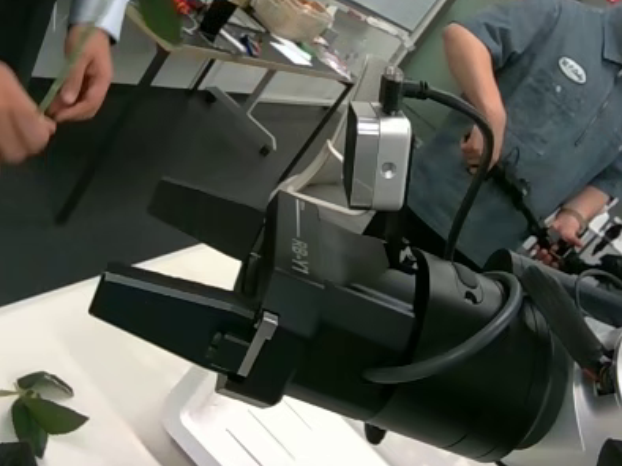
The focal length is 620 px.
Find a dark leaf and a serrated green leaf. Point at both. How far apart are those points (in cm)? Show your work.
Dark leaf: at (38, 379), depth ≈ 55.8 cm
Serrated green leaf: at (26, 428), depth ≈ 51.8 cm
Gap across the image ≈ 2.8 cm
Depth gap = 55.8 − 51.8 = 4.0 cm
Straight-line distance = √(gap across the image² + depth gap²) = √(2.8² + 4.0²) = 4.9 cm
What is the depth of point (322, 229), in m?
0.296
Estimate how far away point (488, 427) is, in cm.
27.5
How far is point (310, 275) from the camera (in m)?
0.245
